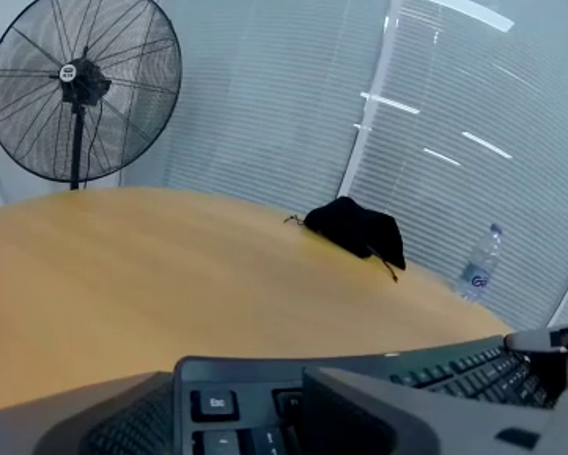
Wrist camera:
<question>Answer this for the image: point column 158, row 150 closer to the camera than point column 413, row 287?
A. Yes
B. No</question>
<answer>B</answer>
<question>Which one is deeper in the image, point column 442, row 317 or point column 309, row 48?
A. point column 309, row 48
B. point column 442, row 317</question>
<answer>A</answer>
<question>For this image, determine the depth of point column 411, row 139.
A. 15.5 centimeters
B. 33.7 centimeters
C. 73.2 centimeters
D. 7.1 centimeters</question>
<answer>C</answer>
